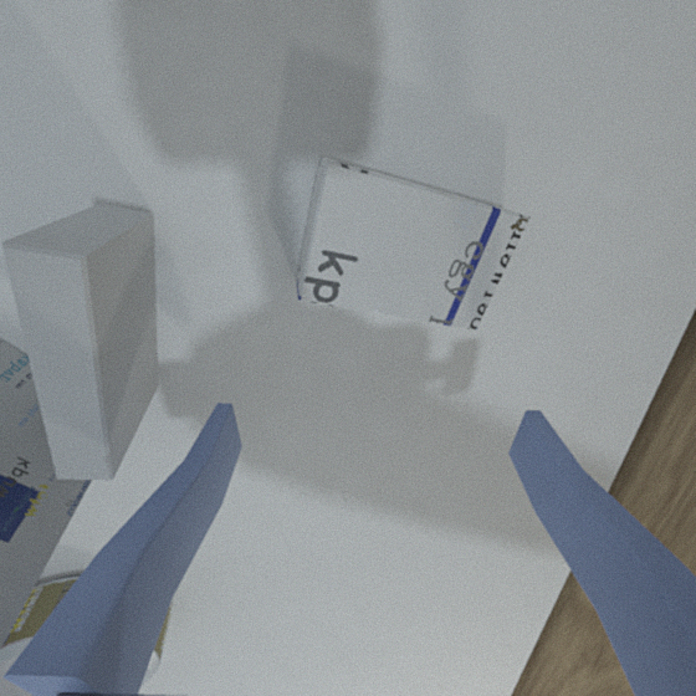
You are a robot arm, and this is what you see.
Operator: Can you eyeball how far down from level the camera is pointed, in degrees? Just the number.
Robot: 57
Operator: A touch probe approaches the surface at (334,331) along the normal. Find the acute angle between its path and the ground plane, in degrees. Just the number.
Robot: 90
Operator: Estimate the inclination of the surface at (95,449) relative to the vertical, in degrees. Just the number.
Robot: 90
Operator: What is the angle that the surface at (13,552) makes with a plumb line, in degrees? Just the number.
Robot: 0
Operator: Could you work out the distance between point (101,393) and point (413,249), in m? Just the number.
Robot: 0.10
